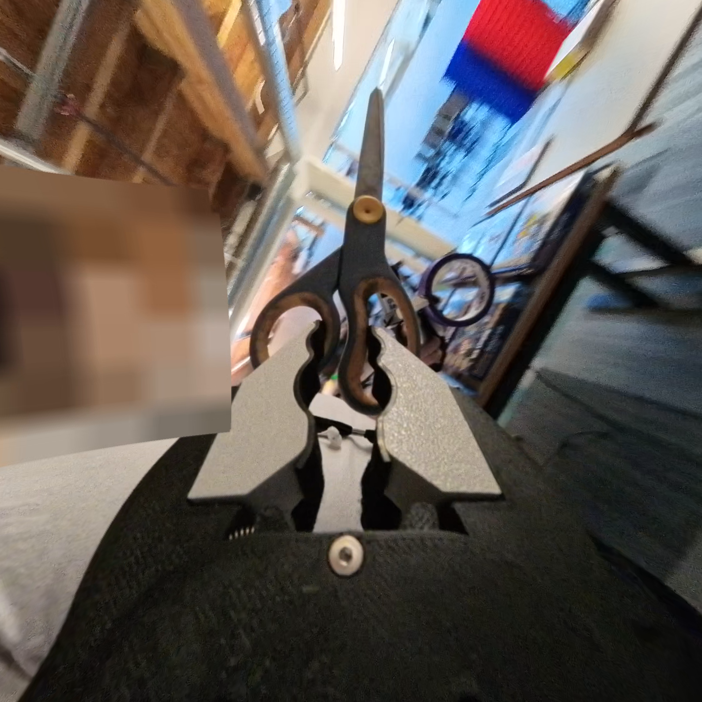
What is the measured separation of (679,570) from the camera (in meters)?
0.854

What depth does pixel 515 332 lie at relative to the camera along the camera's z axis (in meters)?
0.889

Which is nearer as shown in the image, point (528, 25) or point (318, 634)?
point (318, 634)

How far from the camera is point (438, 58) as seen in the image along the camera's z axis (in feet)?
15.180

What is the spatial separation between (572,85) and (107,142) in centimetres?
325.1

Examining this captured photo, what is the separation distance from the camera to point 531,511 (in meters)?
0.060

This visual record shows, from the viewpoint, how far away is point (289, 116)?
11.995 feet

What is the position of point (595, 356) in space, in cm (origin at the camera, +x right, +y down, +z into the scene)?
(117.7, 2.5, 141.6)

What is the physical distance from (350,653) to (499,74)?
5.949 m

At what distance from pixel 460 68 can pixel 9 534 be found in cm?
590.2

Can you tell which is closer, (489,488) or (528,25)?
(489,488)

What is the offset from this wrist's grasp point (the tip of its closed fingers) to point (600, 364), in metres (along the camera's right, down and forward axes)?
(1.168, 0.077, 1.222)

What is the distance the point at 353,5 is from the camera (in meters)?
4.412

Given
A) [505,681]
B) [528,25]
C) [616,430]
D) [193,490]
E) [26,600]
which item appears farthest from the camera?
[528,25]

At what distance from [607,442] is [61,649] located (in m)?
1.610

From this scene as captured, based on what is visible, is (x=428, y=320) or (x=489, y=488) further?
(x=428, y=320)

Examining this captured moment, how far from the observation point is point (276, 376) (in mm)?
99

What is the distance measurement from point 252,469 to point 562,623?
6.1cm

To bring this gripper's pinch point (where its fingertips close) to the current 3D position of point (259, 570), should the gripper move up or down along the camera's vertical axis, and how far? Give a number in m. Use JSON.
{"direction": "down", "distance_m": 0.049}

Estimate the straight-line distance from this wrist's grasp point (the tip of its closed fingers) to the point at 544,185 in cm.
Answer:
135.4

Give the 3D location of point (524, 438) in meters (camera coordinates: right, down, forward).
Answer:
(0.930, 0.468, 1.576)

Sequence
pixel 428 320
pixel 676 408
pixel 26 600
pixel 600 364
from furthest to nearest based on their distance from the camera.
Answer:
pixel 600 364
pixel 676 408
pixel 428 320
pixel 26 600

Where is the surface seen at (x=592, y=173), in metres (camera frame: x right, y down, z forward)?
(0.711, -0.523, 0.869)

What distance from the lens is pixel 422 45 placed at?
4.596m

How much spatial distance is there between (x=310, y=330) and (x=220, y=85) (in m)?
3.451

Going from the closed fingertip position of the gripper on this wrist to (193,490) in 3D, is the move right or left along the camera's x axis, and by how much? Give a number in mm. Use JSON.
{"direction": "left", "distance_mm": 33}

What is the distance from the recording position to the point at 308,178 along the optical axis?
4.368 m
